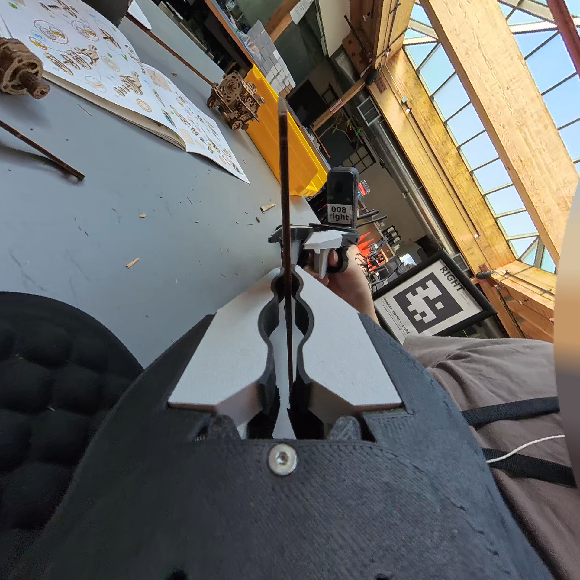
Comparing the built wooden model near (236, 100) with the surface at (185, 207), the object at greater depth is the built wooden model near (236, 100).
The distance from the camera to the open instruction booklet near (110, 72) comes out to 0.233 m.
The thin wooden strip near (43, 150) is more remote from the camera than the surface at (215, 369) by 0.069 m.
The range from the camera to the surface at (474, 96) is 3.444 m.
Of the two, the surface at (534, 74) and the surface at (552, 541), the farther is the surface at (534, 74).
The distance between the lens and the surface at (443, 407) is 0.063 m.
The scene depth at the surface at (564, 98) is 4.111 m.
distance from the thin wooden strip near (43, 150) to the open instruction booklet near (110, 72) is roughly 0.159 m
